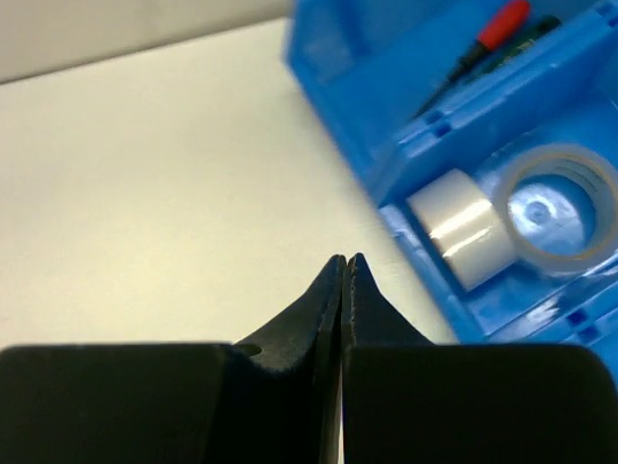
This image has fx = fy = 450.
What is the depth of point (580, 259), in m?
0.326
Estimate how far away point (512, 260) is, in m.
0.319
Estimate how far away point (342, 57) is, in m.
0.424
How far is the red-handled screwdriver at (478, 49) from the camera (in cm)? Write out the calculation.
Actual span: about 13.5 cm
Edges: (420, 108), (527, 1)
Apparent span = sqrt((527 - 420)^2 + (108 - 1)^2) = 151 px
Distance = focal length * actual span / apparent span = 450 * 13.5 / 151 = 40.2 cm
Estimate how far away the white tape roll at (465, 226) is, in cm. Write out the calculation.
Actual span: about 7.9 cm
Edges: (434, 181), (496, 273)
Apparent span = sqrt((496 - 434)^2 + (273 - 181)^2) = 111 px
Distance = focal length * actual span / apparent span = 450 * 7.9 / 111 = 32.0 cm
